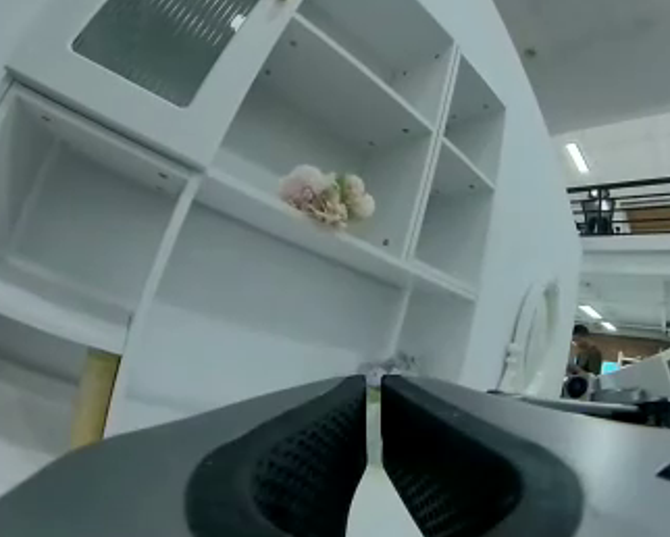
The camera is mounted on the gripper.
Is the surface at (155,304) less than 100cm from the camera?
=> yep
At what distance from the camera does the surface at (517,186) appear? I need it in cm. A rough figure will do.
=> 135cm
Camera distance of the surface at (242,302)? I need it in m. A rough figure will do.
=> 0.71m
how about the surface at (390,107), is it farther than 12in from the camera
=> yep
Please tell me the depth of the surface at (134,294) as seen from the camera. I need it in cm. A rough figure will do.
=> 57cm
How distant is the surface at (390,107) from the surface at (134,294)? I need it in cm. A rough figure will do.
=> 65cm
